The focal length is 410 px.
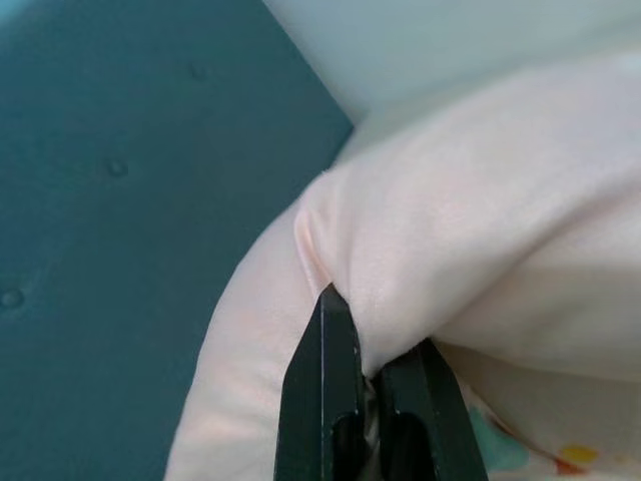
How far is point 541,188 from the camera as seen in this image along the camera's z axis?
0.068 metres

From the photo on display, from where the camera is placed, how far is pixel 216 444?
0.392 feet

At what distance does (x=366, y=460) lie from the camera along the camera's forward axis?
70 mm

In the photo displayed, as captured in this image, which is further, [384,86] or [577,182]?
[384,86]

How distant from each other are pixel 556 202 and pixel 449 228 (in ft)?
0.057

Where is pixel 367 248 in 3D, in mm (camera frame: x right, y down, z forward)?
(9, 3, 79)

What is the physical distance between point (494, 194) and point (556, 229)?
0.037ft

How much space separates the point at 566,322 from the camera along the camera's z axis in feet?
0.235

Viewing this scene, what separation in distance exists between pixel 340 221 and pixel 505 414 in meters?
0.061

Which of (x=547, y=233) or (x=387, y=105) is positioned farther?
(x=387, y=105)

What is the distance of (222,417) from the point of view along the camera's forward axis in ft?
0.403

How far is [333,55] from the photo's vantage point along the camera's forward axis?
32.13 inches

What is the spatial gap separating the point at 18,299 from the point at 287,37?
26.73 inches

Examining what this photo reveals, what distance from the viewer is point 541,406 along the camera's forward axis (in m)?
0.098

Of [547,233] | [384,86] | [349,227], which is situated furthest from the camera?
[384,86]

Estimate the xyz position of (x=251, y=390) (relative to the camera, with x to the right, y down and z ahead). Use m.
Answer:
(-0.020, 0.046, 0.119)

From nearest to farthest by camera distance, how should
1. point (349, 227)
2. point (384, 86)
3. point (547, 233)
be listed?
point (547, 233), point (349, 227), point (384, 86)

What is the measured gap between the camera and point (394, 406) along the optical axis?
0.068 m

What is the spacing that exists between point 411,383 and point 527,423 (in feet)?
0.161

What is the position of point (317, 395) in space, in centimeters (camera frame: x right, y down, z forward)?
(0.0, 2.7, 6.8)

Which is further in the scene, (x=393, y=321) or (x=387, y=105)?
(x=387, y=105)

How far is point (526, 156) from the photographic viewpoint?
0.074 m

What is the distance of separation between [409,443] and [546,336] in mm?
32
